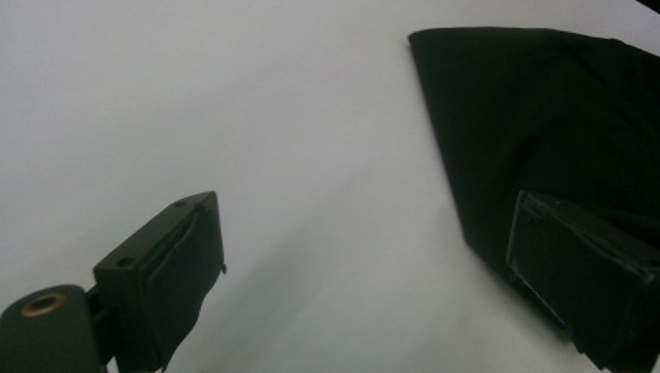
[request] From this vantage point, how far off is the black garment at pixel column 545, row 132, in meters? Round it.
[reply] 0.22
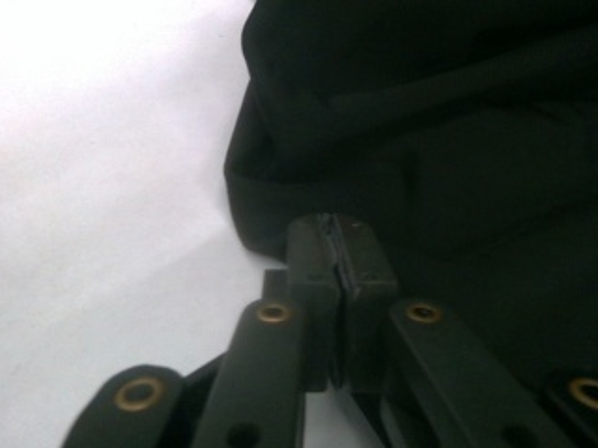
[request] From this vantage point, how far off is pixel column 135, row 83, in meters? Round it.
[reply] 0.13
